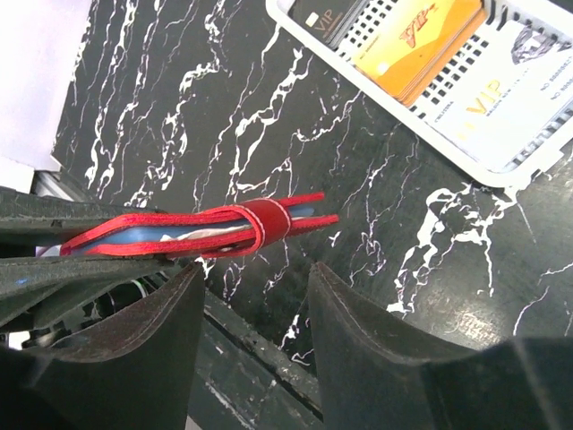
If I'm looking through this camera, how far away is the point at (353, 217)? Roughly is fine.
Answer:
363 millimeters
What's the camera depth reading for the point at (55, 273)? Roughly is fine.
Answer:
127 millimeters
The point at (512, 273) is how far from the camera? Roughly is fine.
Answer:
302 millimeters
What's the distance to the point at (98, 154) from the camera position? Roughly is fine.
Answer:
557 millimeters
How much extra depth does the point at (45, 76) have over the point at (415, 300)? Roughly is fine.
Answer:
235 millimeters
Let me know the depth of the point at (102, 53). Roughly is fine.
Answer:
551 millimeters
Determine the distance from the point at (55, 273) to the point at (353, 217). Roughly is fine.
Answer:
275 millimeters
